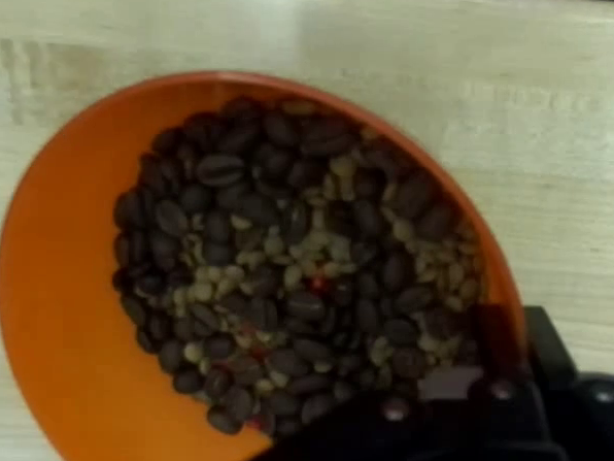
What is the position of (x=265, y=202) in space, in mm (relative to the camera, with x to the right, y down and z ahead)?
(-10, -7, 191)

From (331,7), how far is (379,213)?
0.079 metres

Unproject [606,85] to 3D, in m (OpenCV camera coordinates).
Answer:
(0.092, -0.045, 0.228)

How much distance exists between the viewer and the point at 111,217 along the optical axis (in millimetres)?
206

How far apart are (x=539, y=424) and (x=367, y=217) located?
0.273ft

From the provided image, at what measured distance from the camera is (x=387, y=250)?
187 millimetres

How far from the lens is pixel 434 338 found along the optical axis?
184 millimetres

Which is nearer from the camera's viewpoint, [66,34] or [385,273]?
[385,273]

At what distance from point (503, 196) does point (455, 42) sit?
0.163 feet

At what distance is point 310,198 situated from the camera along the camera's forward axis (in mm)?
190

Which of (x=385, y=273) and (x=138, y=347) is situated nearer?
(x=385, y=273)

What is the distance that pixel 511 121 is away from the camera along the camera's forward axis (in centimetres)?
23.3

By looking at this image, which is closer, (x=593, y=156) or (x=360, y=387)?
(x=360, y=387)

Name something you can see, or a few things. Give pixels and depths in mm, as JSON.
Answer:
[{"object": "bowl", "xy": [72, 305], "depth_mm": 203}]

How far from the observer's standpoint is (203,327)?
0.674ft

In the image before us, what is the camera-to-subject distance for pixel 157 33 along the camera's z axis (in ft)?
0.786

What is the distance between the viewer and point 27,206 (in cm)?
18.3

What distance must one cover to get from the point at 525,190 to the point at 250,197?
0.095 meters
